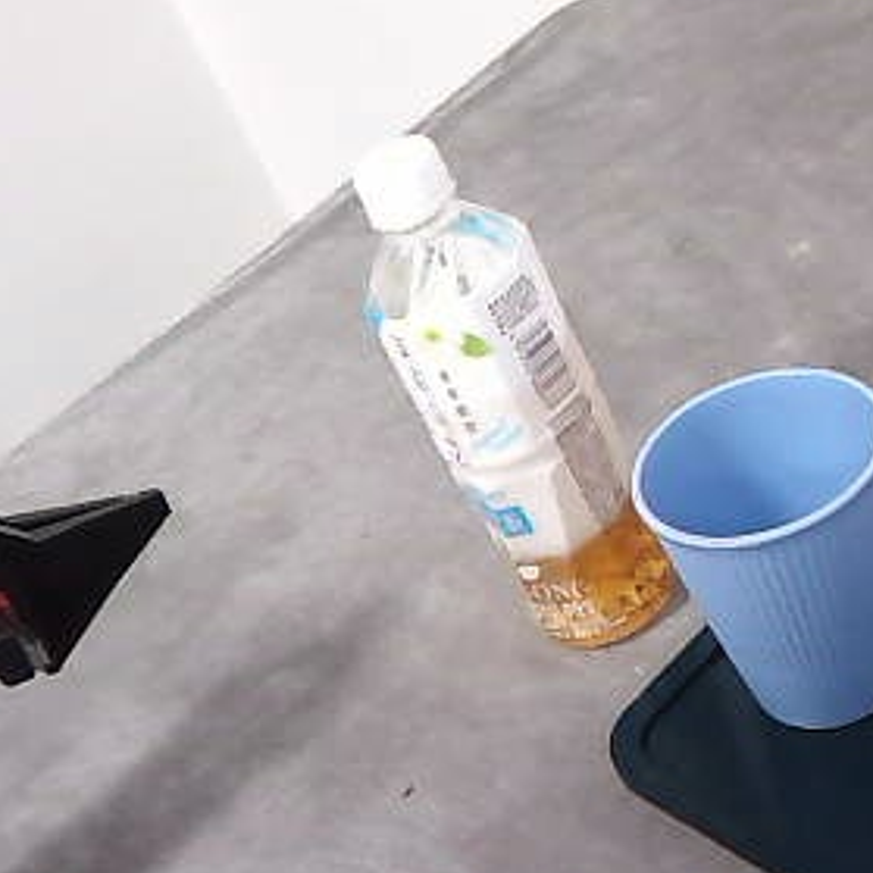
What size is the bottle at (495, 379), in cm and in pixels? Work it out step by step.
True size ≈ 20.9 cm
Opposite edges: (386, 142), (616, 639)
Size in pixels = √((616 − 386)² + (639 − 142)²) = 548 px
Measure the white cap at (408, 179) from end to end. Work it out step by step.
True size ≈ 2.9 cm
Opposite edges: (363, 202), (442, 163)
Size in pixels = √((442 − 363)² + (202 − 163)²) = 88 px
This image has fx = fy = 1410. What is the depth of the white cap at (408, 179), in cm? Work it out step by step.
Depth = focal length × true size / size in pixels = 1410 × 2.9 / 88 = 46.5 cm
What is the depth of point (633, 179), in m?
0.830
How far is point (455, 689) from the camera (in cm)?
58.7
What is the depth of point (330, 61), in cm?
128.9
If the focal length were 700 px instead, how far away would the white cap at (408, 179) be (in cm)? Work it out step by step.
Depth = focal length × true size / size in pixels = 700 × 2.9 / 88 = 23.1 cm
